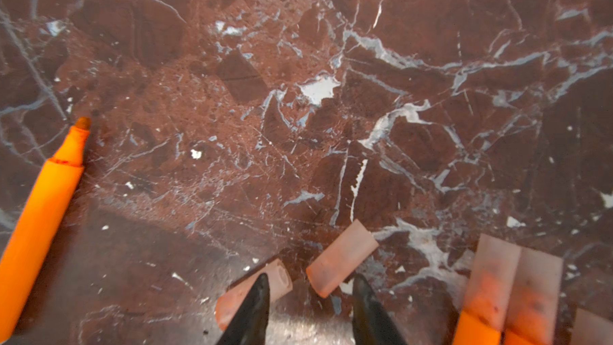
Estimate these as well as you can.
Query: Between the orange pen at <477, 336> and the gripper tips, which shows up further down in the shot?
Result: the orange pen at <477, 336>
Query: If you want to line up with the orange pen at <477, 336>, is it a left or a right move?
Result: right
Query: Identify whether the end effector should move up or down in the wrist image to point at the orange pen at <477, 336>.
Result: down
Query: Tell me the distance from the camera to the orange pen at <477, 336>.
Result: 10.1 centimeters
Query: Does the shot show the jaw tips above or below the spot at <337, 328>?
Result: above
